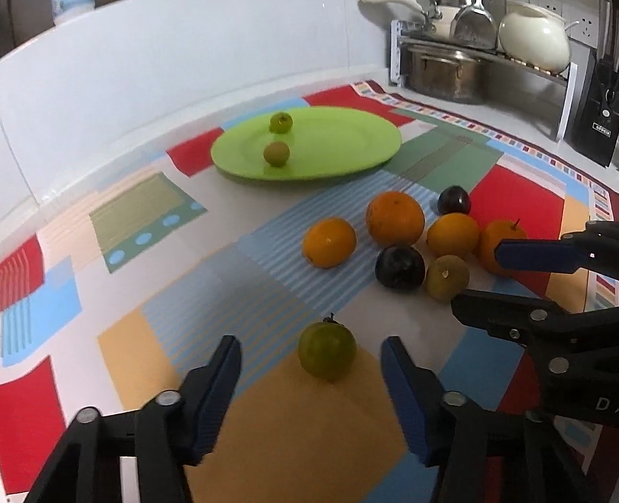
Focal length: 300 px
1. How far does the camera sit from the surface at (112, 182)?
0.306 m
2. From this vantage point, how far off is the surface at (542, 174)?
0.289 m
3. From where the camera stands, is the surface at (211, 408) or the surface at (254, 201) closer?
The surface at (211, 408)
